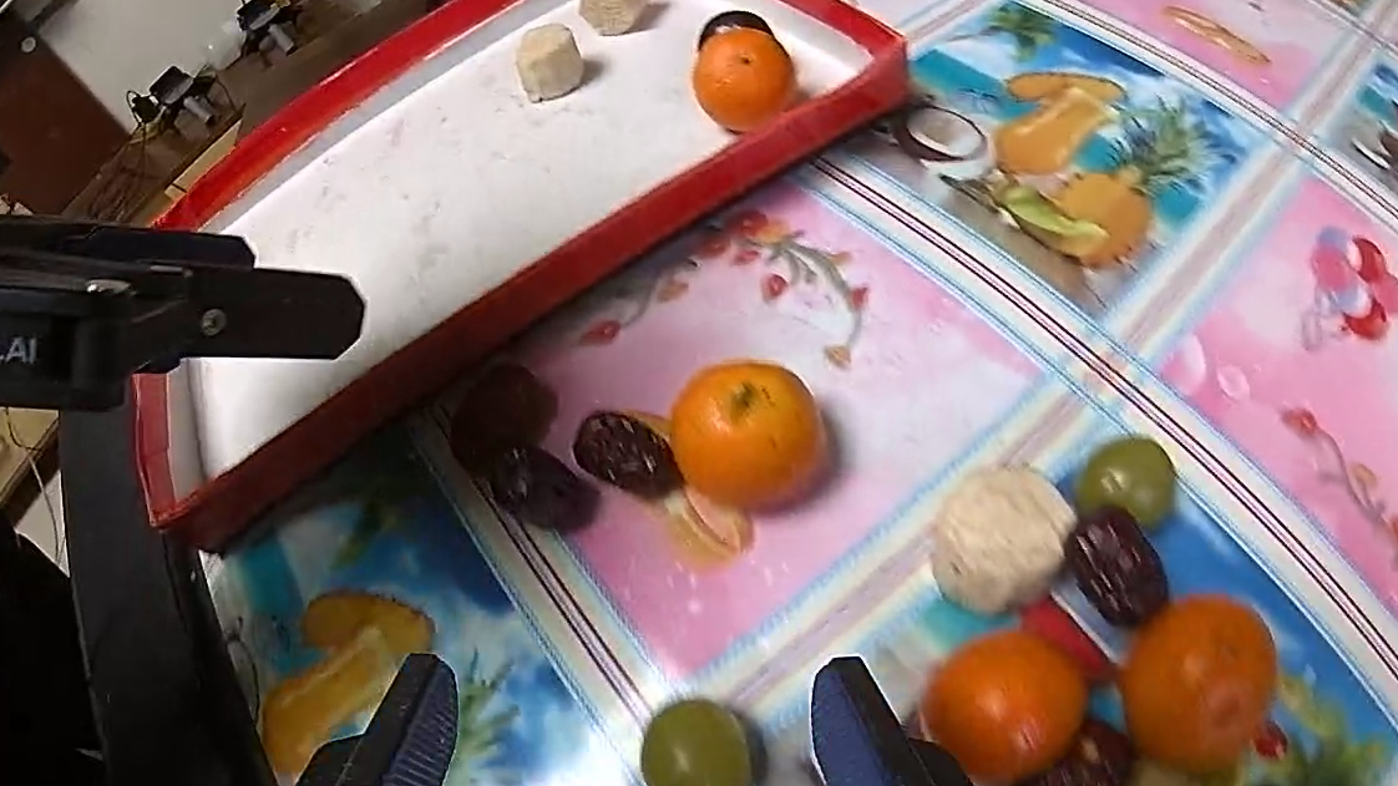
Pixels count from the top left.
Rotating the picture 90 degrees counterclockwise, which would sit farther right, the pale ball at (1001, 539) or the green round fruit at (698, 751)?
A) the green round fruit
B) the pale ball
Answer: A
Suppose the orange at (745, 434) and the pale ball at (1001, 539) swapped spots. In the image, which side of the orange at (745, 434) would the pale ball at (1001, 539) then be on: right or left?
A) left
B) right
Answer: A
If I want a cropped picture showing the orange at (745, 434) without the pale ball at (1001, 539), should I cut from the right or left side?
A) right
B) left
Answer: A
